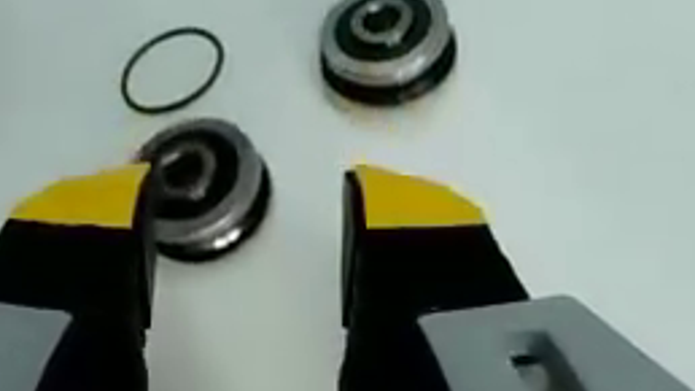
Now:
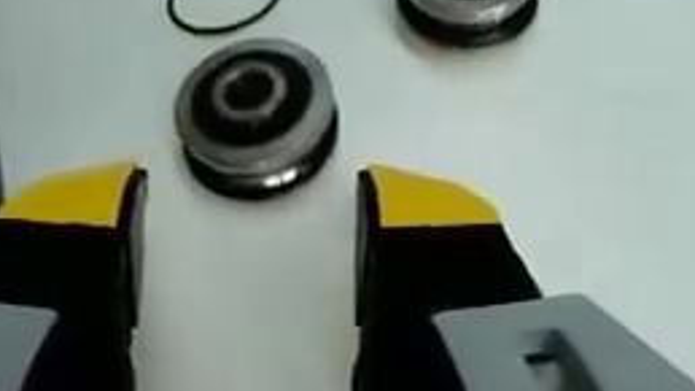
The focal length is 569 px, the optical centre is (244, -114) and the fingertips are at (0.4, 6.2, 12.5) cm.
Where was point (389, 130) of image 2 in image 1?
[323, 187]
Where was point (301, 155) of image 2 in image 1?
[235, 221]
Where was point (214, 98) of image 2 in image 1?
[157, 177]
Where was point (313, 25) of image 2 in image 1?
[249, 96]
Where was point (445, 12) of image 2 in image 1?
[363, 76]
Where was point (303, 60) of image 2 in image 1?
[232, 139]
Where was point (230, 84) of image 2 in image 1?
[169, 166]
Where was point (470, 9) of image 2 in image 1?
[386, 70]
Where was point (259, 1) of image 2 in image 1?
[201, 77]
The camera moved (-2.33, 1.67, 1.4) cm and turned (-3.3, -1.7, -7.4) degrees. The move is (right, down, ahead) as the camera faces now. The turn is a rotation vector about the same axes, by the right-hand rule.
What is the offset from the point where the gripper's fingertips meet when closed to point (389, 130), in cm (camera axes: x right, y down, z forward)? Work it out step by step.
In image 1: (323, 187)
Lens distortion: too large to triangulate
Depth by eye ≈ 14.0 cm
Right of the camera ≈ 3.9 cm
Down from the camera ≈ 6.6 cm
From the fingertips = (right, down, depth) - fingertips = (3.9, 6.6, 14.0) - (0.4, 6.2, 12.5) = (3.5, 0.4, 1.5) cm
Between the fingers? maybe
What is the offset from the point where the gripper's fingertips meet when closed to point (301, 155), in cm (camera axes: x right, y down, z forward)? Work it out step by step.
In image 1: (235, 221)
Lens distortion: too large to triangulate
Depth by eye ≈ 12.6 cm
Right of the camera ≈ 1.4 cm
Down from the camera ≈ 6.5 cm
From the fingertips = (right, down, depth) - fingertips = (1.4, 6.5, 12.6) - (0.4, 6.2, 12.5) = (1.0, 0.3, 0.1) cm
Between the fingers? yes
